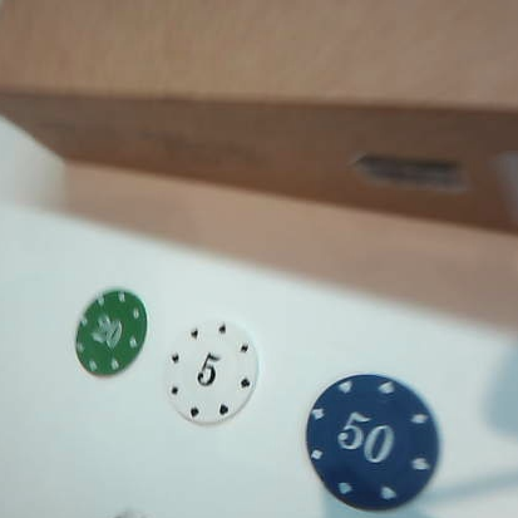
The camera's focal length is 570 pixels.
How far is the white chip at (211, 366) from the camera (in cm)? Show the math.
Actual span ~ 3.7 cm
Endpoints: (211, 322), (211, 422)
Apparent span = 422 - 322 = 100 px
Depth = focal length * actual span / apparent span = 570 * 3.7 / 100 = 21.1 cm
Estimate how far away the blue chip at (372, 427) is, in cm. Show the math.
Actual span ~ 3.8 cm
Endpoints: (372, 375), (372, 509)
Apparent span = 509 - 375 = 134 px
Depth = focal length * actual span / apparent span = 570 * 3.8 / 134 = 16.2 cm
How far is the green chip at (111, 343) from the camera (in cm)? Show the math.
Actual span ~ 3.8 cm
Endpoints: (111, 290), (111, 374)
Apparent span = 374 - 290 = 84 px
Depth = focal length * actual span / apparent span = 570 * 3.8 / 84 = 25.8 cm
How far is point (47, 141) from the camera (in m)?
0.28
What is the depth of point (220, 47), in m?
0.17
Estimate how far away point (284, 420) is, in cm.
18.7
